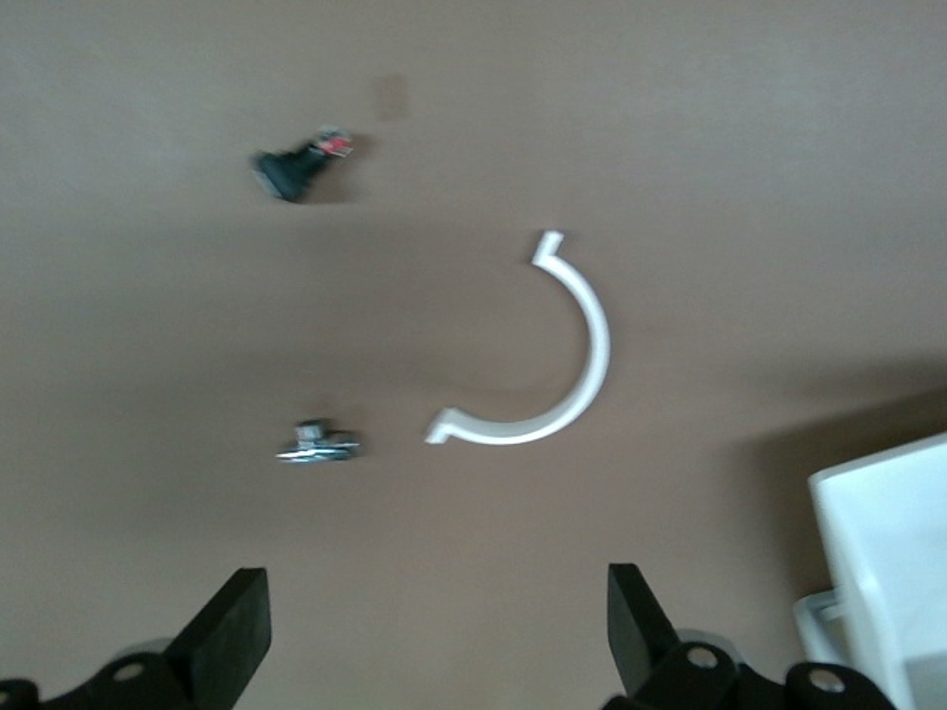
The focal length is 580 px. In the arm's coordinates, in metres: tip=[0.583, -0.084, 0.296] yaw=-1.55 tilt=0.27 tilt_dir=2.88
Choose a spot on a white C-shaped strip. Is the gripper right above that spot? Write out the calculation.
White C-shaped strip: pixel (452, 422)
Where the gripper would land: (494, 309)
Offset right in the picture ≈ -0.035 m
Offset up in the picture ≈ -0.092 m
Picture right, in the arm's axes = (cos(yaw), sin(yaw)) = (cos(-1.55), sin(-1.55)) = (0.021, -1.000)
Picture up, in the arm's axes = (-sin(yaw), cos(yaw)) = (1.000, 0.021)
Move = offset right × picture right + offset up × picture up = -0.035 × (0.021, -1.000) + (-0.092) × (1.000, 0.021) = (-0.093, 0.033) m
New position = tip + move = (0.583, -0.084) + (-0.093, 0.033) = (0.490, -0.051) m
Distance to move = √((-0.093)² + 0.033²) = 0.099 m
Lined up (within 0.02 m)? 0.099 ≥ 0.02, so no
